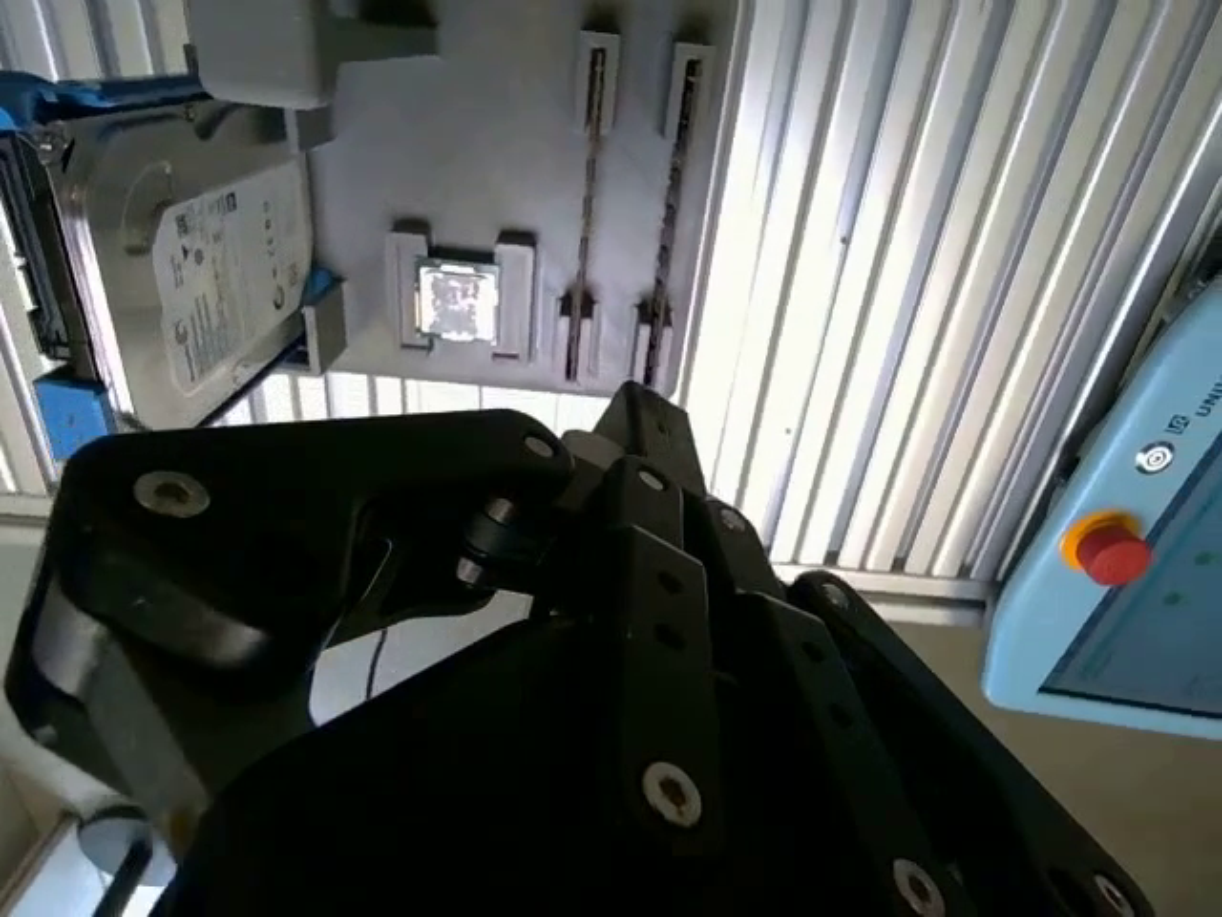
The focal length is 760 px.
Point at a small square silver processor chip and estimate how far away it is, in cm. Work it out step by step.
Location: (455, 291)
Edges: (417, 298), (497, 302)
Span in the image = sqrt((497 - 417)^2 + (302 - 298)^2) = 80 px
Physical span ≈ 3.6 cm
Depth = focal length * physical span / span in the image = 760 * 3.6 / 80 = 34.2 cm
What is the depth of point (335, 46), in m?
0.189
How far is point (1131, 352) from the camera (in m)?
0.365
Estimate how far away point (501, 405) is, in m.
0.381
